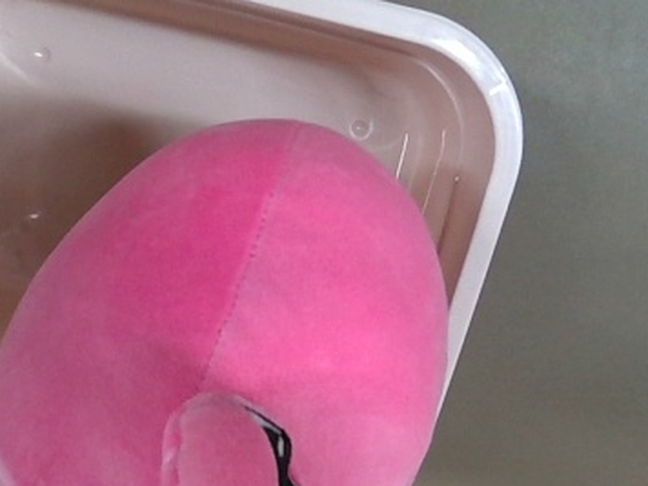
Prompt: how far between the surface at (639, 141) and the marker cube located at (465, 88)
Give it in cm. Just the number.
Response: Can't see any marker cube.

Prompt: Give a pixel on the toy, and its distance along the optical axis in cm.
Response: (232, 346), 17.5cm

